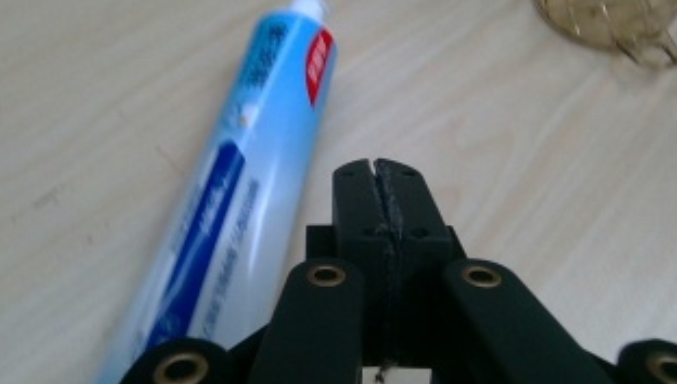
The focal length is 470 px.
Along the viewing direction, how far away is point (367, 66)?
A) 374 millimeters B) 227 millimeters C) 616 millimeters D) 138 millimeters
B)

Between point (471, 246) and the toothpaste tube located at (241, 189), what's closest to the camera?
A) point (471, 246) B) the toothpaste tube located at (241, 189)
B)

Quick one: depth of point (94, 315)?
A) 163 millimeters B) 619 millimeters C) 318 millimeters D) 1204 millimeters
A)

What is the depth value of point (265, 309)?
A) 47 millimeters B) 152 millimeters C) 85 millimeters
B)

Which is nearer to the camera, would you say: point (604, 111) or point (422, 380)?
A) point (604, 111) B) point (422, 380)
B)

